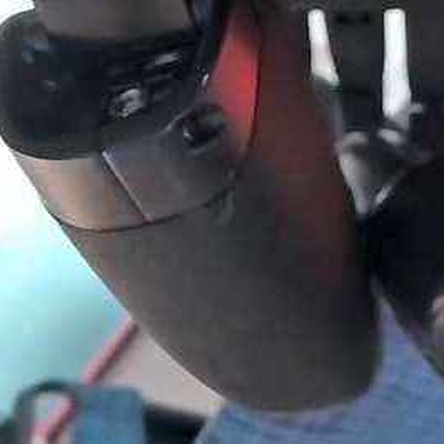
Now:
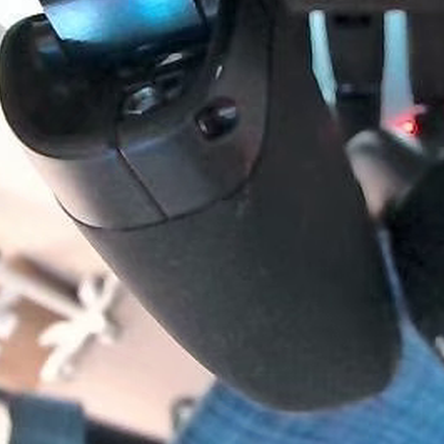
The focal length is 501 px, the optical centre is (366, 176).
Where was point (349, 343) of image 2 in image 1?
on the gripper
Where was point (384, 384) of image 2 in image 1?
on the gripper
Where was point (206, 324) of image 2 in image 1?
on the gripper
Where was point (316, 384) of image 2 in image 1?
on the gripper
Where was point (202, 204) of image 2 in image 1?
on the gripper
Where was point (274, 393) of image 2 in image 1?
on the gripper
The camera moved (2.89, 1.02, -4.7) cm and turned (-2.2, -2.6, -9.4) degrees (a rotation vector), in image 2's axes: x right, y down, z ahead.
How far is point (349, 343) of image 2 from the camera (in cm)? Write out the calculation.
In image 1: it moves with the camera, so can't triangulate
Depth by eye ≈ 9.0 cm
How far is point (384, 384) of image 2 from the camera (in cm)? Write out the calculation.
In image 1: it moves with the camera, so can't triangulate
Depth by eye ≈ 10.1 cm
